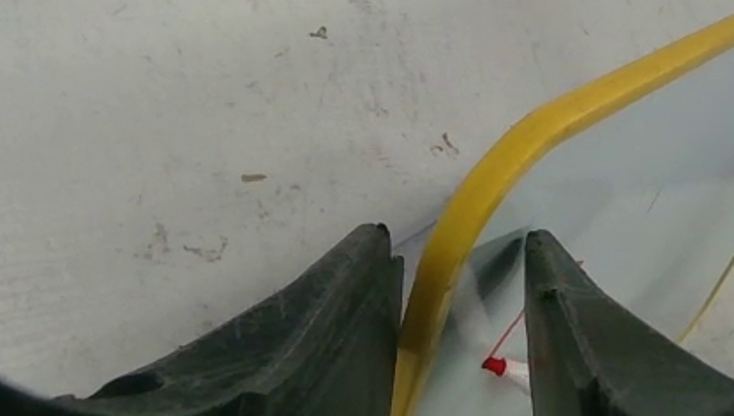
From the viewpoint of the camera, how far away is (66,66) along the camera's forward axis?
328 mm

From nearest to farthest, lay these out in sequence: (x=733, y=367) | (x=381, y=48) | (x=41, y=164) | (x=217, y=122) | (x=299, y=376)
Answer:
(x=299, y=376) → (x=41, y=164) → (x=217, y=122) → (x=381, y=48) → (x=733, y=367)

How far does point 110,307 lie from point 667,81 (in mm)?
235

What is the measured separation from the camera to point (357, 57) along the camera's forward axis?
0.42 metres

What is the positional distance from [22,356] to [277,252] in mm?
110

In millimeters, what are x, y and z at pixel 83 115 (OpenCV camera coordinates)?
(-113, -38, 328)

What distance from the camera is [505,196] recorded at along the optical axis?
128 millimetres

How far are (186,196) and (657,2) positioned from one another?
0.47 meters

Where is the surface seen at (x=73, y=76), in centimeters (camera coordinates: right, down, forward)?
(-11.8, -5.4, 32.9)

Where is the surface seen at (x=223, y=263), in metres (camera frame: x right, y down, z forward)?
(-0.061, 0.023, 0.346)

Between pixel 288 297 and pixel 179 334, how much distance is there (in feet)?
0.76

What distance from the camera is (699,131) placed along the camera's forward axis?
0.21 meters

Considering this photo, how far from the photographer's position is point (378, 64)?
424mm

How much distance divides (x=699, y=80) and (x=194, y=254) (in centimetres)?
22.8

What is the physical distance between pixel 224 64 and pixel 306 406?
0.31 metres

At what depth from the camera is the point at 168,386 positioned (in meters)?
0.08

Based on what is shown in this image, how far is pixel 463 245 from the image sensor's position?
0.13 meters

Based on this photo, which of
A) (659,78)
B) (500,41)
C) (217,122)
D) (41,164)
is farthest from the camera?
(500,41)

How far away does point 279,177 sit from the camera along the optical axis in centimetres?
37.3

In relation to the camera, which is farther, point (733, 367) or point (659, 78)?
point (733, 367)

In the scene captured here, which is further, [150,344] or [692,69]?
[150,344]

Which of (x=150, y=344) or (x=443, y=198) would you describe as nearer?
(x=150, y=344)

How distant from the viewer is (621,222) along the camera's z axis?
20.2 cm
